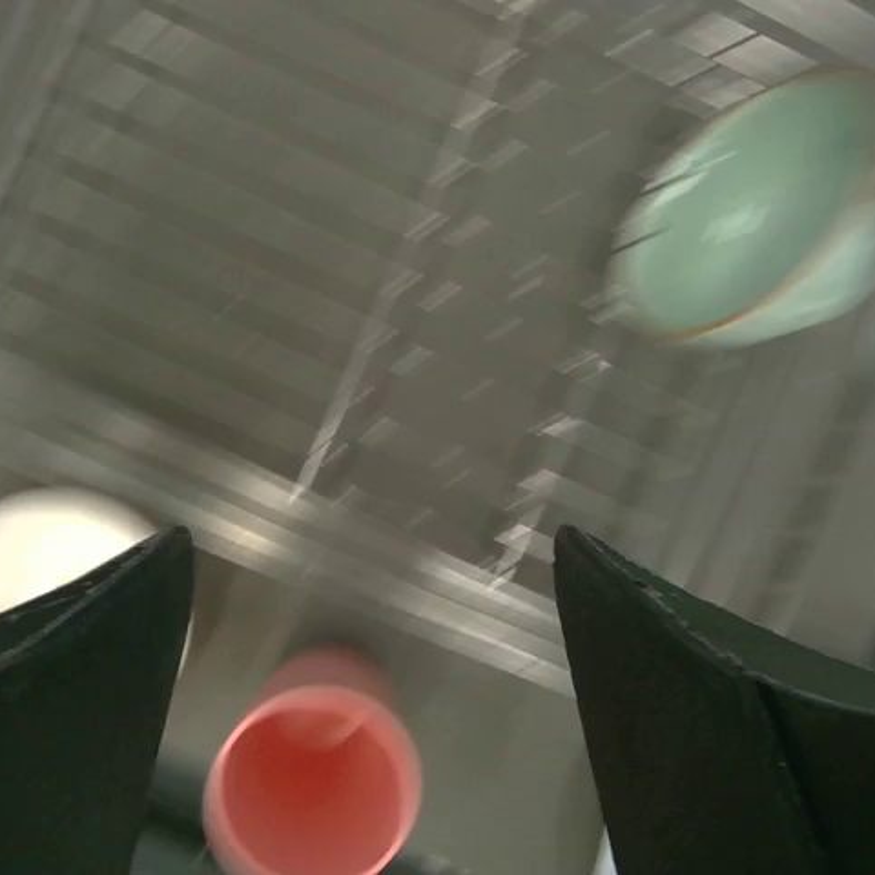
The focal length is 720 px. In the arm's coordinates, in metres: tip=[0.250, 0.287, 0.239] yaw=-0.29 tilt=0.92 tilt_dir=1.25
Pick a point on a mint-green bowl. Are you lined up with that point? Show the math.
Mint-green bowl: at (766, 226)
Spot straight below the gripper: (359, 502)
Error right in the picture ≈ 0.155 m
Error up in the picture ≈ 0.112 m
Picture right, in the arm's axes = (cos(yaw), sin(yaw)) = (cos(-0.29), sin(-0.29)) = (0.958, -0.286)
Picture up, in the arm's axes = (-sin(yaw), cos(yaw)) = (0.286, 0.958)
Move = error right · picture right + error up · picture up = 0.155 · (0.958, -0.286) + 0.112 · (0.286, 0.958) = (0.181, 0.063) m
Goal = tip + move = (0.250, 0.287) + (0.181, 0.063) = (0.431, 0.350) m
Length of the move = √(0.181² + 0.063²) = 0.192 m
Lined up (within 0.02 m)? 0.192 ≥ 0.02, so no
